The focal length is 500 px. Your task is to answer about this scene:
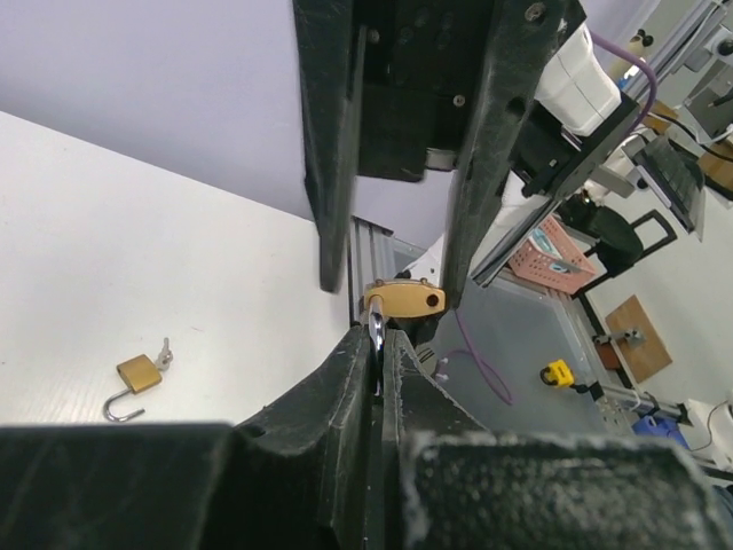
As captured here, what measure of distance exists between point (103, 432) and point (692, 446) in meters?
1.202

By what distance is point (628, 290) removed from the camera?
2.749 metres

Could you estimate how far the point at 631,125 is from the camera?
481 mm

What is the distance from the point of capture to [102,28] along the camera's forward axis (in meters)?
0.717

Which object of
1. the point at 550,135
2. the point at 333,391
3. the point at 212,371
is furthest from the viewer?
the point at 212,371

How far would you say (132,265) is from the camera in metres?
0.656

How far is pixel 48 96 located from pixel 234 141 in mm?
272

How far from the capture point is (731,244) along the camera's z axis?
229.3 centimetres

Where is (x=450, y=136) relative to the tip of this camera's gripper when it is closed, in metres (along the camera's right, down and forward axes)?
(0.033, -0.079, 0.070)

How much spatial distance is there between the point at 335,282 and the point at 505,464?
6.60 inches

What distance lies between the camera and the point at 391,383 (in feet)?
0.326

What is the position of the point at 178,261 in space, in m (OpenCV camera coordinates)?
(-0.256, -0.018, 0.695)

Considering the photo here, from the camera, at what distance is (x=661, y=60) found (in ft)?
2.370

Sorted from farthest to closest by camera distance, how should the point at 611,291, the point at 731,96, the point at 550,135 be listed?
the point at 611,291
the point at 731,96
the point at 550,135

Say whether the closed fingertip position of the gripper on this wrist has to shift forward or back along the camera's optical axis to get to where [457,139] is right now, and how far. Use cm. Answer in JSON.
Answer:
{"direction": "forward", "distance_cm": 6.9}

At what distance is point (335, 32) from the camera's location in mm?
178

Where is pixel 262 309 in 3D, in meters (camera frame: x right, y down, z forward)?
(-0.144, 0.049, 0.704)

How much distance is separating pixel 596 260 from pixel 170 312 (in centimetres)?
176.2

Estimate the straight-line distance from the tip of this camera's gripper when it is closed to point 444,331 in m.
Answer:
0.728

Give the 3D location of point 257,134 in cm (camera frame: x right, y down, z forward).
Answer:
(-17.9, -23.1, 83.2)

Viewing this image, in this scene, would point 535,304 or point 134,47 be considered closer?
point 134,47

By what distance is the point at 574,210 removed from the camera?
155.1cm

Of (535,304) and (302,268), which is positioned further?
(535,304)

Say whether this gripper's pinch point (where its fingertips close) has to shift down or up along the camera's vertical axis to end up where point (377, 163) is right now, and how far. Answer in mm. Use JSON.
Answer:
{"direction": "up", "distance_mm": 71}

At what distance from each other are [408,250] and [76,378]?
2.027 feet

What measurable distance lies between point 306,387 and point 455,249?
10.8 cm

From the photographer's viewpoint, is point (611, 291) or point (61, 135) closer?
point (61, 135)
